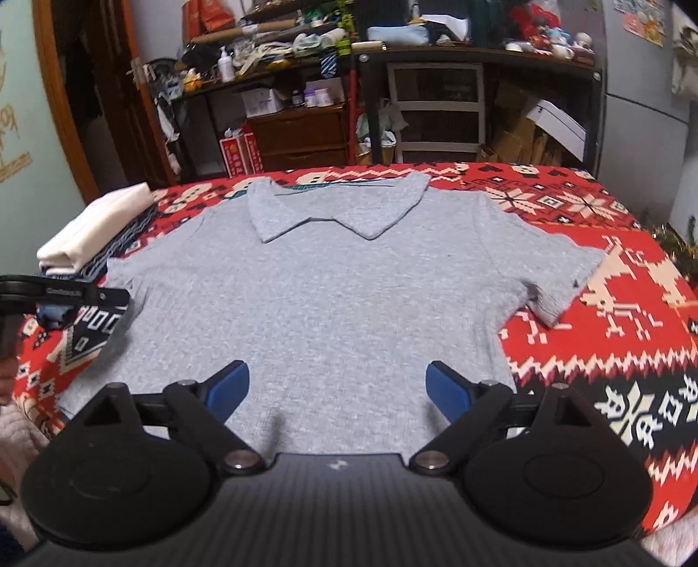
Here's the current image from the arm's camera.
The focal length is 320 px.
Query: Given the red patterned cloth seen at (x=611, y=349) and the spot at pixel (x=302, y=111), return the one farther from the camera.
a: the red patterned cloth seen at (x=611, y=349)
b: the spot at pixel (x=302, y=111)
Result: b: the spot at pixel (x=302, y=111)
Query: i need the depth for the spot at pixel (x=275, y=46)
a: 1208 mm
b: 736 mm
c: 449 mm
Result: a: 1208 mm
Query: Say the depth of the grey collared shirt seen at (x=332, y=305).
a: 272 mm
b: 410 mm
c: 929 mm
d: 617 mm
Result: a: 272 mm
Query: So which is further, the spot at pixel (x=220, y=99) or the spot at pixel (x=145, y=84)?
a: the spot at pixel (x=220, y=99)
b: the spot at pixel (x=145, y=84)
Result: a: the spot at pixel (x=220, y=99)
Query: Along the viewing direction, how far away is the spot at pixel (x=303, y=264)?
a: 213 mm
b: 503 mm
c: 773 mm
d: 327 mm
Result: d: 327 mm
